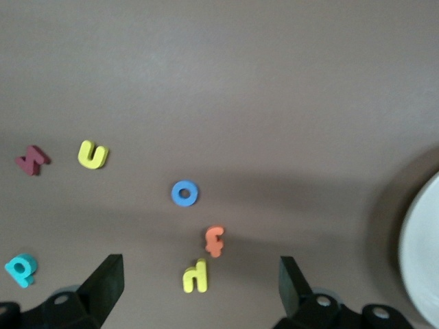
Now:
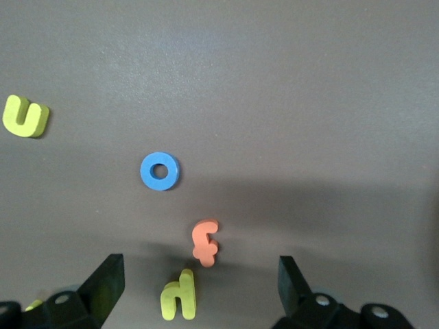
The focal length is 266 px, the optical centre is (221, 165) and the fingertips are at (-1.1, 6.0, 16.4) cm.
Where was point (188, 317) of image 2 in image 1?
[202, 290]
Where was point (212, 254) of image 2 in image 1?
[219, 249]
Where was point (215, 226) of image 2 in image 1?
[222, 230]
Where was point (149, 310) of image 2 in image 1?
[175, 286]
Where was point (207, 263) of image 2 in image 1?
[216, 254]
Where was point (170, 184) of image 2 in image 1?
[191, 202]
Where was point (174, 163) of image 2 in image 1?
[195, 188]
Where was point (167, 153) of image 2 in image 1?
[190, 181]
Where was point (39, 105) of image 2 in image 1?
[103, 147]
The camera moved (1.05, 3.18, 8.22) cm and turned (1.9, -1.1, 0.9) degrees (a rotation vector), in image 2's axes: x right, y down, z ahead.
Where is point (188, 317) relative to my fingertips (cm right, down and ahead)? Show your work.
Match in image 1: (202, 290)
Lens distortion: small
Corrected for the turn = (202, 290) rotated by (-1.9, 1.1, -0.9) degrees = (209, 301)
Disparity in x = 209 - 188 = 21 px
Pixels from centre = 209 - 221 = -12 px
Depth = (focal length · move right - pixels from centre · move ahead) / disparity = (266 · 1.05 - (-12) · 8.22) / 21 = (279.3 - (-98.64)) / 21 = 377.94 / 21 = 18.0 cm
Right of the camera = (x - centre x) · depth / focal length = (188 - 221) · 18.0 / 266 = -2.2 cm
Down from the camera = (y - centre y) · depth / focal length = (317 - 165) · 18.0 / 266 = 10.3 cm
From the fingertips = (right, down, depth) - fingertips = (-2.2, 10.3, 18.0) - (-1.1, 6.0, 16.4) = (-1.1, 4.3, 1.6) cm
Between the fingers? no
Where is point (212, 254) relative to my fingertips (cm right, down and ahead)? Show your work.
Match in image 1: (219, 249)
Lens distortion: small
Corrected for the turn = (219, 249) rotated by (-1.9, 1.1, -0.9) degrees = (226, 259)
Disparity in x = 226 - 212 = 14 px
Pixels from centre = 226 - 221 = 5 px
Depth = (focal length · move right - pixels from centre · move ahead) / disparity = (266 · 1.05 - 5 · 8.22) / 14 = (279.3 - 41.1) / 14 = 238.2 / 14 = 17.0 cm
Right of the camera = (x - centre x) · depth / focal length = (212 - 221) · 17.0 / 266 = -0.6 cm
Down from the camera = (y - centre y) · depth / focal length = (254 - 165) · 17.0 / 266 = 5.7 cm
From the fingertips = (right, down, depth) - fingertips = (-0.6, 5.7, 17.0) - (-1.1, 6.0, 16.4) = (0.5, -0.3, 0.6) cm
Between the fingers? maybe
